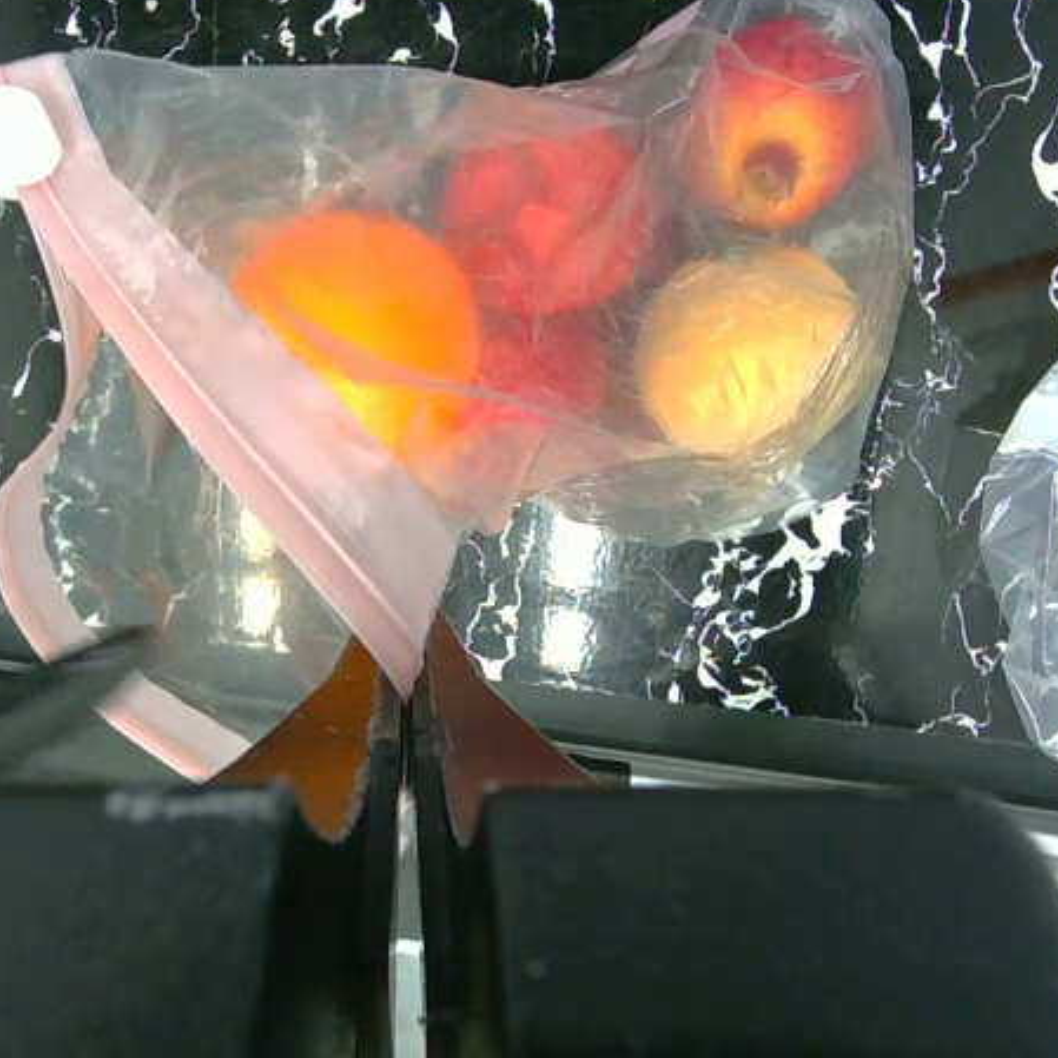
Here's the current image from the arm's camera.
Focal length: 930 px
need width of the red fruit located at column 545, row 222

approximately 7.7 cm

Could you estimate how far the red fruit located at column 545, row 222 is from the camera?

approximately 35.3 cm

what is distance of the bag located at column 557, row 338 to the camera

approximately 35.0 cm

